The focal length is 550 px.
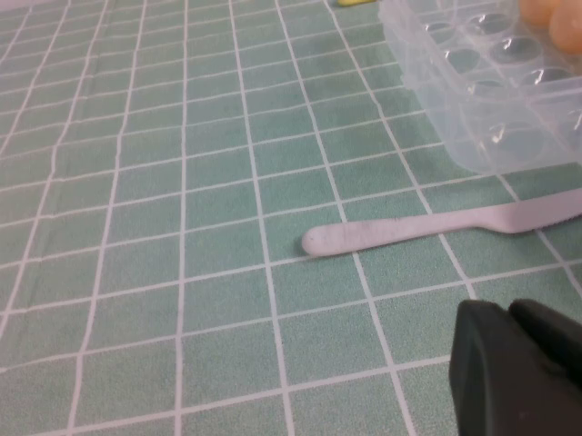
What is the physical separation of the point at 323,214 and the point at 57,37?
1.362 ft

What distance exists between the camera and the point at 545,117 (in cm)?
28.7

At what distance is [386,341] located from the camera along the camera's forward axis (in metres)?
0.25

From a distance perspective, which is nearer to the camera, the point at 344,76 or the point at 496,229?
the point at 496,229

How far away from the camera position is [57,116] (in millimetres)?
457

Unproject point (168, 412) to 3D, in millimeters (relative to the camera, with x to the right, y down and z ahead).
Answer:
(-54, 83, 242)

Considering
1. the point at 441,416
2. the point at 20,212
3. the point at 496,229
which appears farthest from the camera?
the point at 20,212

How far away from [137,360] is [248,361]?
5.5 centimetres

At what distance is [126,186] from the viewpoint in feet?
1.22

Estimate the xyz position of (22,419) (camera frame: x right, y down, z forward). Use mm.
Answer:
(-122, 89, 251)

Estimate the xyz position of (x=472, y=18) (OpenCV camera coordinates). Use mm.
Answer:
(147, -168, 456)

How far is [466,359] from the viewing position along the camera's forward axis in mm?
106

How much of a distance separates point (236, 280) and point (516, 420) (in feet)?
0.75

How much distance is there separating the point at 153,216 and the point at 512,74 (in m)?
0.27

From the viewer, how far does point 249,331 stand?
0.876 ft

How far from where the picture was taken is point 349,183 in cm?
33.6

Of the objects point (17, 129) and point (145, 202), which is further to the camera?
point (17, 129)

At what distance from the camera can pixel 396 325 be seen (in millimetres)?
257

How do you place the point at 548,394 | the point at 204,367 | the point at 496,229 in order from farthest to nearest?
the point at 496,229, the point at 204,367, the point at 548,394

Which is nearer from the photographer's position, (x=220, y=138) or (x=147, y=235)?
(x=147, y=235)

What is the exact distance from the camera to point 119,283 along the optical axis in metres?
0.30

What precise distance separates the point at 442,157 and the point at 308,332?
0.484 feet

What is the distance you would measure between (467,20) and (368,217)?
239 millimetres
